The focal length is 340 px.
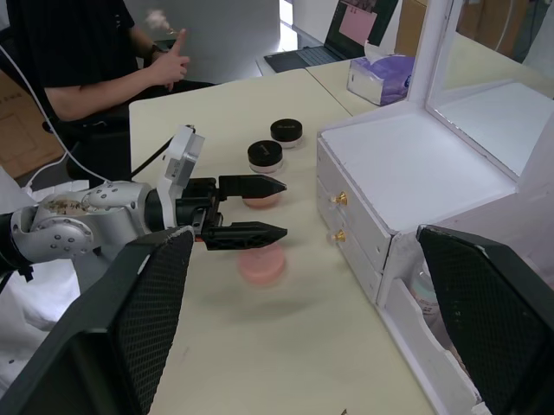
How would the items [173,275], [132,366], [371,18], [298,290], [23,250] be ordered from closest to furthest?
1. [132,366]
2. [173,275]
3. [23,250]
4. [298,290]
5. [371,18]

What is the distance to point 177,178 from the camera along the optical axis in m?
0.30

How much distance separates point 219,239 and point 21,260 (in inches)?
6.91

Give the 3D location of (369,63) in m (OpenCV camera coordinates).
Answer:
(0.167, -0.259, 0.627)

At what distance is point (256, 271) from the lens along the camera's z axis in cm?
36.8

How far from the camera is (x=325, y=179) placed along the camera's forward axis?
1.239 ft

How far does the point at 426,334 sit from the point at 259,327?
0.501 feet

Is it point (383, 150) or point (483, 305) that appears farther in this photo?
point (383, 150)

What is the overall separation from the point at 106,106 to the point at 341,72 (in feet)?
2.07

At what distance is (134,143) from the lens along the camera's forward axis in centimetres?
58.1

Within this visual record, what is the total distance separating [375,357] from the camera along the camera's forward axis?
0.31 m

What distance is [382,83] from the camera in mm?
606

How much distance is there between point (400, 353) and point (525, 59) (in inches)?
10.31

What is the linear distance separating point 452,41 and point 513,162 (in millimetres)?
125

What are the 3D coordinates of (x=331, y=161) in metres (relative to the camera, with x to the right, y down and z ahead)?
(0.053, -0.043, 0.341)

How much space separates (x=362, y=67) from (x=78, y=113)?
0.74m

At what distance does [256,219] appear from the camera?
43.7cm

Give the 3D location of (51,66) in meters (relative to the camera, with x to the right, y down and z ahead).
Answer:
(-0.554, -0.336, 0.824)

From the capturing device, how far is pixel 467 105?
1.046 feet

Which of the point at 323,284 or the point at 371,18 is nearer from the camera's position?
the point at 323,284

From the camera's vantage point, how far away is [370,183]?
0.988 ft

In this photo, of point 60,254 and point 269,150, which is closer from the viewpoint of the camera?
point 60,254

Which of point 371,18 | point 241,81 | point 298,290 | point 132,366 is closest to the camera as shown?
point 132,366
